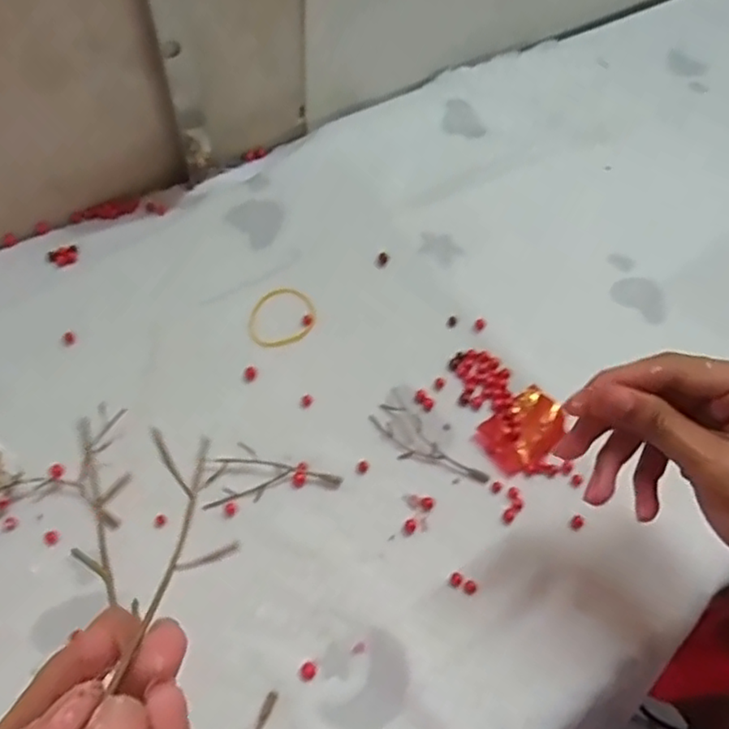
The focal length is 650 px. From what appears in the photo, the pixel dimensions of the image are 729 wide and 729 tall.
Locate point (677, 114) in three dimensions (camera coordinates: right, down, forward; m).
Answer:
(0.319, -0.255, 0.659)

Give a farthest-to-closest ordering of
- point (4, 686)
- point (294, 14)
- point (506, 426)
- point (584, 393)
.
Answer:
point (294, 14) → point (506, 426) → point (4, 686) → point (584, 393)

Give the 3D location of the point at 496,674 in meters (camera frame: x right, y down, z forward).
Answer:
(0.071, 0.166, 0.346)

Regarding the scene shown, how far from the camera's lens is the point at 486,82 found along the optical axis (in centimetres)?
60.8

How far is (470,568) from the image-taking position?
1.220 feet

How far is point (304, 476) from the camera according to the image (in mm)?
393

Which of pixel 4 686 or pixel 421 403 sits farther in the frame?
pixel 421 403

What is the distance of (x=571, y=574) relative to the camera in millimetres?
375

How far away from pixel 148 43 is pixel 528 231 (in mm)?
316

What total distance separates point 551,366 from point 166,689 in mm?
483

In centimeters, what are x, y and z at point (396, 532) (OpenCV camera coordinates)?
(1.9, 9.9, 38.1)

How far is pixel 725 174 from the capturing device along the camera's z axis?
0.610 meters

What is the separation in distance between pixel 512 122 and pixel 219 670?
511mm

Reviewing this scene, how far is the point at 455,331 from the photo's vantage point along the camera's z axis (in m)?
0.460

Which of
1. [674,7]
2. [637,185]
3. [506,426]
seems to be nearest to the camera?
[506,426]

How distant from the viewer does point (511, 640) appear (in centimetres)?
35.6

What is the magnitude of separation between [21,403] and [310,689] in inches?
9.83

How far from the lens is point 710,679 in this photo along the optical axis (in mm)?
803

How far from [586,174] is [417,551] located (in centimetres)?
38.8

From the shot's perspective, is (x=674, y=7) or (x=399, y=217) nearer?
(x=399, y=217)

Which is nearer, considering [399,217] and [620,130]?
[399,217]

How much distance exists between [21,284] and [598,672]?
1.501 ft

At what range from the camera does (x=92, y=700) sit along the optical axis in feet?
0.470
